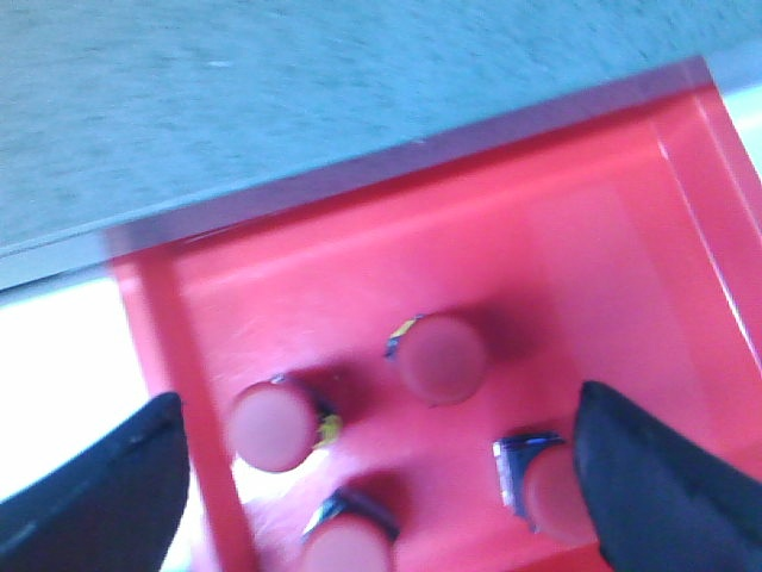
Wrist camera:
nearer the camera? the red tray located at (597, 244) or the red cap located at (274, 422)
The red tray located at (597, 244) and the red cap located at (274, 422) differ in depth, and the closer of them is the red cap.

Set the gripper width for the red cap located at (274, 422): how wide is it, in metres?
To grasp the red cap located at (274, 422), the gripper must open about 0.036 meters.

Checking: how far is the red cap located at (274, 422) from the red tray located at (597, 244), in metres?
Going straight from the red cap located at (274, 422) to the red tray located at (597, 244) covers 0.201 meters.

